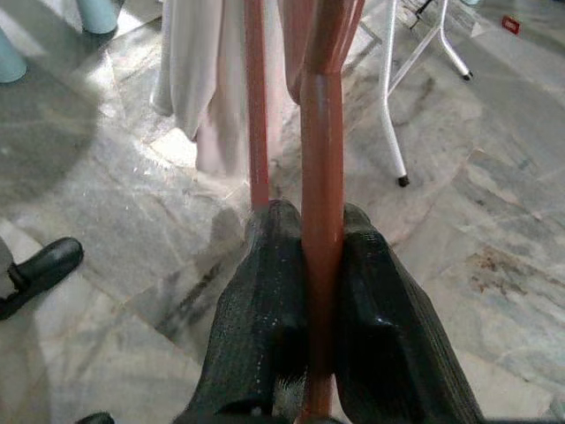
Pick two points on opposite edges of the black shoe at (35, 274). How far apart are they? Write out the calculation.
Physical size ≈ 6.6 cm
Edges: (25, 259), (46, 290)
Apparent size = √((46 − 25)² + (290 − 259)²) = 37 px
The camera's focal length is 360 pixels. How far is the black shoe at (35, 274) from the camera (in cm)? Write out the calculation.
Distance = focal length × physical size / apparent size = 360 × 6.6 / 37 = 64.2 cm
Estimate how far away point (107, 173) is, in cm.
77.5
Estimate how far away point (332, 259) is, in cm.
6.8
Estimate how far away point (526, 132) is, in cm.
114.0
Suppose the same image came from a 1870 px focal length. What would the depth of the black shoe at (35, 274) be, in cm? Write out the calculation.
Distance = focal length × physical size / apparent size = 1870 × 6.6 / 37 = 333.6 cm
